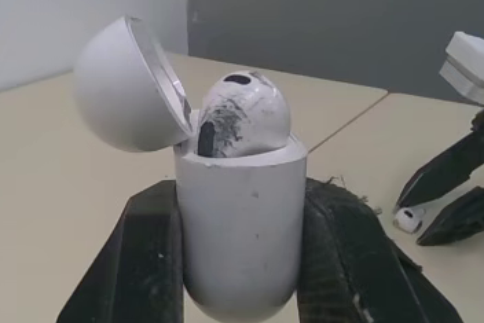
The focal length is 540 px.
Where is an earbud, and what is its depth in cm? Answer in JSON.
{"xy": [245, 112], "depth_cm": 7.6}
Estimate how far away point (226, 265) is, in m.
0.078
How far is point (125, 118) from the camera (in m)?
0.075
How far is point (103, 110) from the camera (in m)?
0.075
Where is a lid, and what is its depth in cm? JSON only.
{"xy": [129, 96], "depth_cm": 7.3}
